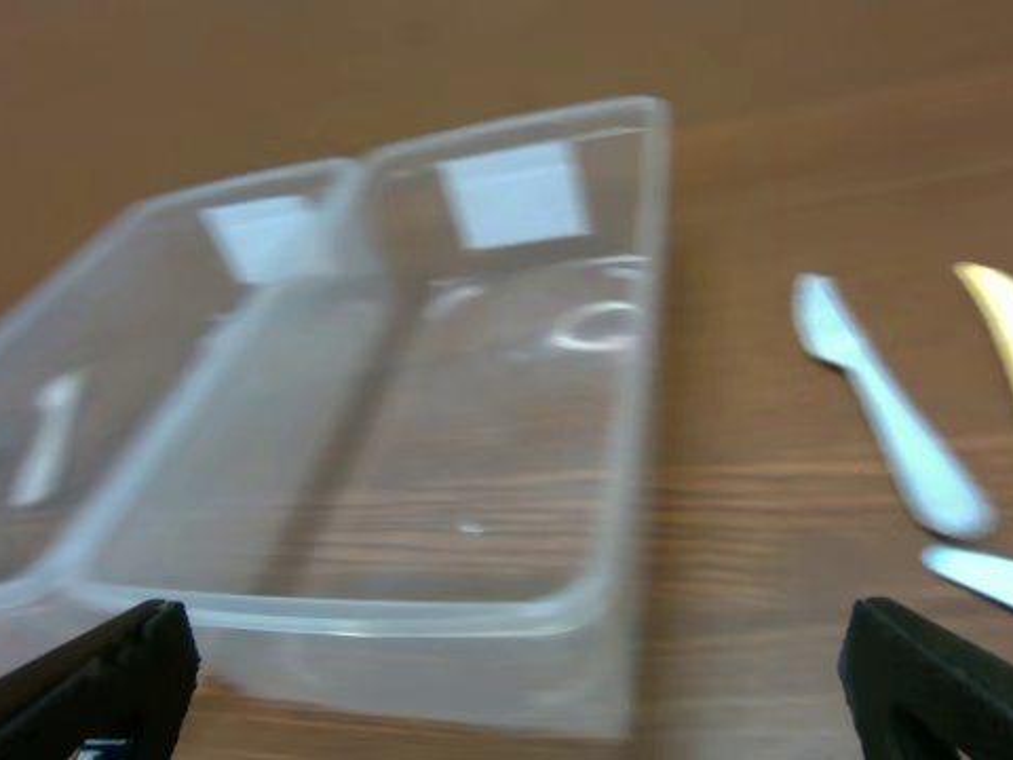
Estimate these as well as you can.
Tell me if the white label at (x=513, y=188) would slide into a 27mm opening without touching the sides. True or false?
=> False.
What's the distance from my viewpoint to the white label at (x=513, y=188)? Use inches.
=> About 16.8in.
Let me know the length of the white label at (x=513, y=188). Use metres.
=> About 0.085m.
